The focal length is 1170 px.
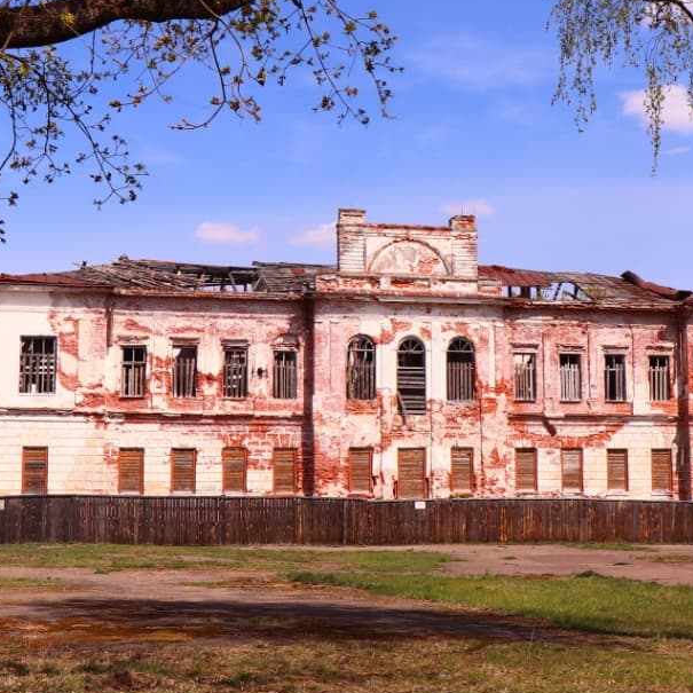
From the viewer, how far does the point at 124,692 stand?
9.13 m

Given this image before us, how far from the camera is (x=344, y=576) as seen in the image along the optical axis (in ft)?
75.5

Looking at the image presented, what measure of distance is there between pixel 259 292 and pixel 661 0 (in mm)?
35891

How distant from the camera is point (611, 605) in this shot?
17.7 meters

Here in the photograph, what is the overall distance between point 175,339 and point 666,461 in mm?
19747

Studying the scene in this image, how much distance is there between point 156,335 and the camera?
4361cm

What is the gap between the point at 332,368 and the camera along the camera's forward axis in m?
43.8

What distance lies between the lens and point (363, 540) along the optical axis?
122ft

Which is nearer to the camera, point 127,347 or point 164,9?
point 164,9

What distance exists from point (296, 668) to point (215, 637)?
2.74 metres

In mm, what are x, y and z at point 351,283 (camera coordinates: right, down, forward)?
(184, -2378, 44060)

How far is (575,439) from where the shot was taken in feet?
150

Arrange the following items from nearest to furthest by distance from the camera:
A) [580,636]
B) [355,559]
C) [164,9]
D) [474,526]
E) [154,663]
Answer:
[164,9], [154,663], [580,636], [355,559], [474,526]

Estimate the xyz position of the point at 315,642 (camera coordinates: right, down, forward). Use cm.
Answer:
(-33, 318, 1266)

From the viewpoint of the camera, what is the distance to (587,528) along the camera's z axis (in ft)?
128

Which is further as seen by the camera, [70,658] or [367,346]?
[367,346]

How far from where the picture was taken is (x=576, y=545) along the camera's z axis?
37377 millimetres

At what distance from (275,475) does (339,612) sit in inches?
1086

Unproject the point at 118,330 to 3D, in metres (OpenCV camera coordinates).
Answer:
(-8.31, -0.59, 43.21)

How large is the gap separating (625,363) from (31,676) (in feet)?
127

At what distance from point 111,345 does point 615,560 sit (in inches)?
824

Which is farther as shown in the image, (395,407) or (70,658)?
(395,407)

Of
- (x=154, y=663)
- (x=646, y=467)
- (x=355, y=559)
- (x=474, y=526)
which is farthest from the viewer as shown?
(x=646, y=467)
